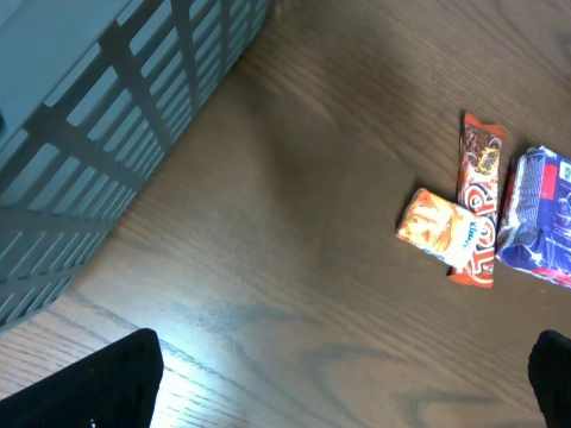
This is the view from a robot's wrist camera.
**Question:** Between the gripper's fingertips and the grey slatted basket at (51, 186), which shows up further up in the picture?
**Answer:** the grey slatted basket at (51, 186)

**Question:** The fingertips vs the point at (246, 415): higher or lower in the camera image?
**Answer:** higher

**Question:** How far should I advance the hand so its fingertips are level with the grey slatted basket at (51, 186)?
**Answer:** 8.9 cm

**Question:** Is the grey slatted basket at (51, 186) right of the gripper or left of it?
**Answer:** left

